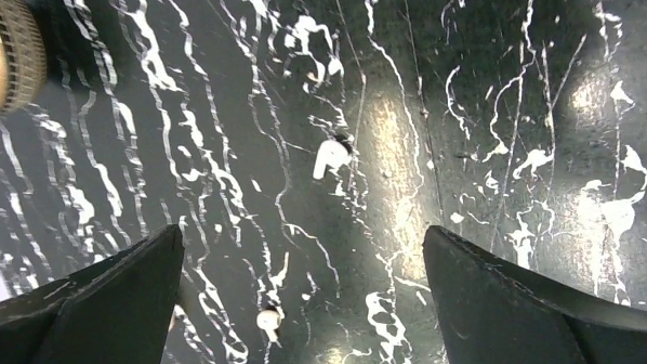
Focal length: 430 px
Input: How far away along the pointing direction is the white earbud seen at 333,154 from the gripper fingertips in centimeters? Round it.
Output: 10 centimetres
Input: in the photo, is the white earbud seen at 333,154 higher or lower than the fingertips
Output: higher
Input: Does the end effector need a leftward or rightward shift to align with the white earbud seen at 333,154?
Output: right
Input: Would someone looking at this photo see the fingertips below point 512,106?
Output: yes
